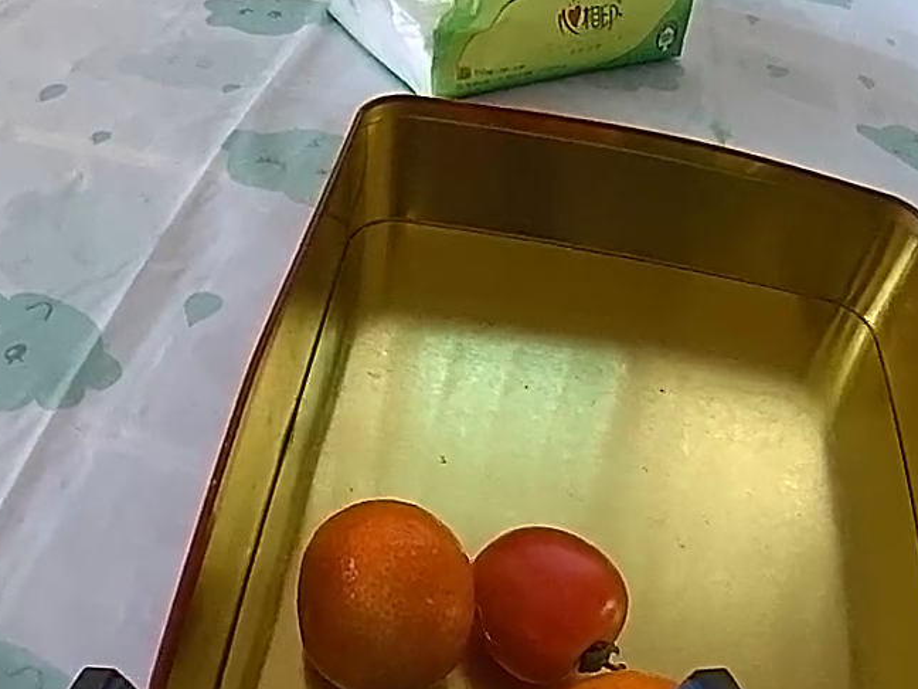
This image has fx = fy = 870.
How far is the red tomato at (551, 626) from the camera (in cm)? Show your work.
Physical size ≈ 3.2 cm
Endpoints: (549, 527), (553, 682)
Apparent size = sqrt((553 - 549)^2 + (682 - 527)^2) = 155 px
Distance from the camera = focal length * physical size / apparent size = 870 * 3.2 / 155 = 18.0 cm
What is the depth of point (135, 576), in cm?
19.8
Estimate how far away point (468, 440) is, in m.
0.226
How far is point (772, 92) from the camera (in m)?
0.350
